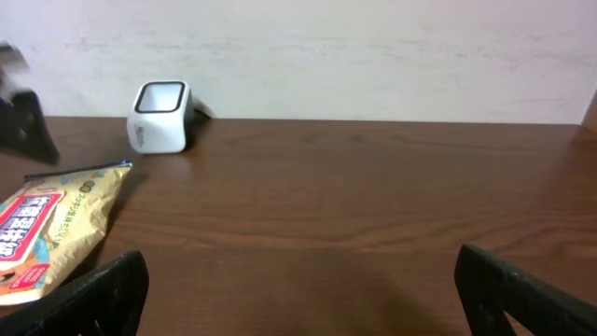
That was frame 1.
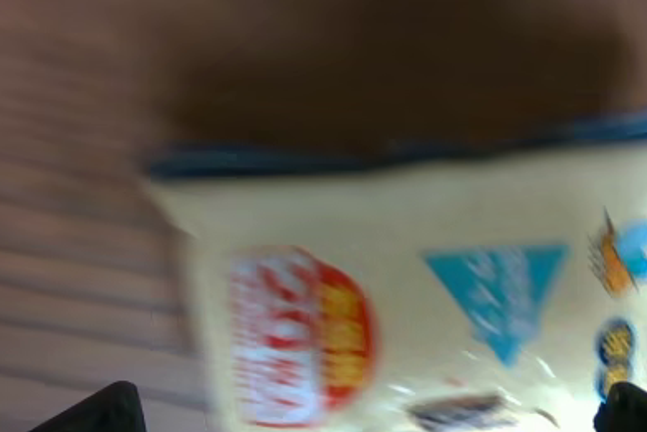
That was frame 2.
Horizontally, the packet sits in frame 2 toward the right.
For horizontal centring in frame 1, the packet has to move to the right.
